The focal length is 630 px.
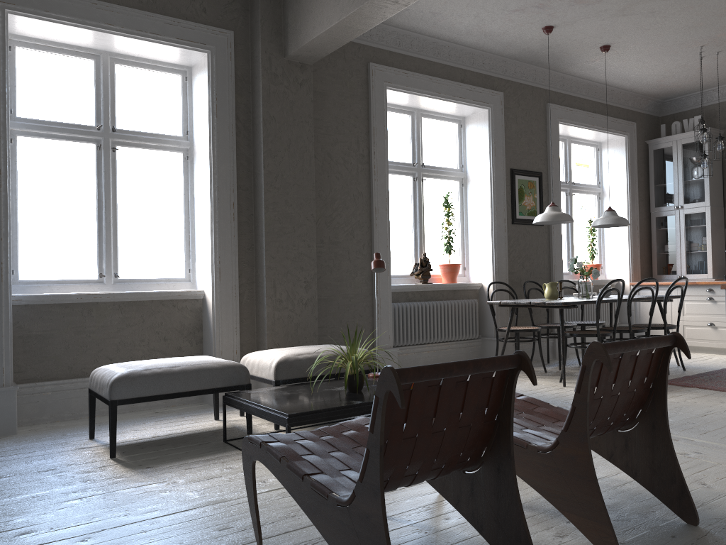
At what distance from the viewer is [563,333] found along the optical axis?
550 centimetres

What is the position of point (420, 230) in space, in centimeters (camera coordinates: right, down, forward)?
(32, -45, 664)

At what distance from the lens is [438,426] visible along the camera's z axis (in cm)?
181

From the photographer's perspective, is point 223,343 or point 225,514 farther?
point 223,343

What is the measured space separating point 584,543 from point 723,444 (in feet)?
5.48

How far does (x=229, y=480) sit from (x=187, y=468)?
0.34 metres

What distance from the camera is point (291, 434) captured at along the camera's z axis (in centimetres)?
237

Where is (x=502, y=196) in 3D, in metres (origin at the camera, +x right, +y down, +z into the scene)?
(1.22, -0.83, 6.81)

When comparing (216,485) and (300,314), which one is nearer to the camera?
(216,485)

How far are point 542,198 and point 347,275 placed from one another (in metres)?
2.80

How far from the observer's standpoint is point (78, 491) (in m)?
2.89

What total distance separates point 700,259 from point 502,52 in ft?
12.2

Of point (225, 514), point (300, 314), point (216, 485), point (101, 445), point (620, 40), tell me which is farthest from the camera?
point (620, 40)

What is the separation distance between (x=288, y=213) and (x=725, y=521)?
3729mm

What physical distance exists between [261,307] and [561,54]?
165 inches

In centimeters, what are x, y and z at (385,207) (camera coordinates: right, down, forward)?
(-4, -61, 589)

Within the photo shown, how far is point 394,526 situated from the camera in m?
2.39

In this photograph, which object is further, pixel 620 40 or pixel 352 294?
pixel 620 40

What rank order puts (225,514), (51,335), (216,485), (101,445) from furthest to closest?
(51,335)
(101,445)
(216,485)
(225,514)

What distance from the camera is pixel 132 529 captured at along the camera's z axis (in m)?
2.41

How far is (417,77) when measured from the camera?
6.16 m

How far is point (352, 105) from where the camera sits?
5736 millimetres

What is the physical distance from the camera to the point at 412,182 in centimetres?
663
